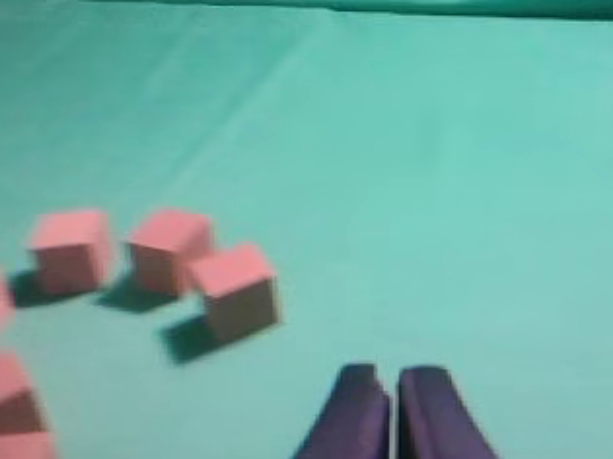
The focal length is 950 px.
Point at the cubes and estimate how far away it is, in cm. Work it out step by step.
Position in the image: (234, 292)
Edge pixels: (223, 249), (253, 334)
Span in pixels = √((253 − 223)² + (334 − 249)²) = 90 px
Physical span ≈ 4.0 cm
Depth = focal length × physical span / span in pixels = 950 × 4.0 / 90 = 42.2 cm
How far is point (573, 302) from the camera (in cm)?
42.0
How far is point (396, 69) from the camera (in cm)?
65.1
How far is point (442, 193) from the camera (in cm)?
50.6
